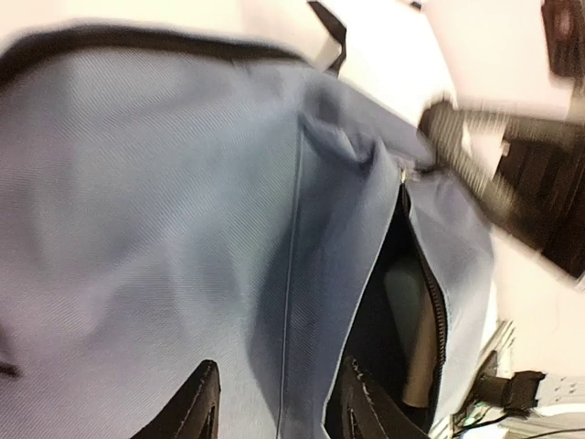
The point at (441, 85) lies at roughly 0.50 m from the camera.
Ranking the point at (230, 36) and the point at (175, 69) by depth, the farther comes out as the point at (230, 36).
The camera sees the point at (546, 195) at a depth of 0.10 m.
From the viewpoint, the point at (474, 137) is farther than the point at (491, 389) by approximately 0.13 m.
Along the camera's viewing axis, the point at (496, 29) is 0.44 m out.
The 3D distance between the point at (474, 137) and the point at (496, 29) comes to 0.23 m.
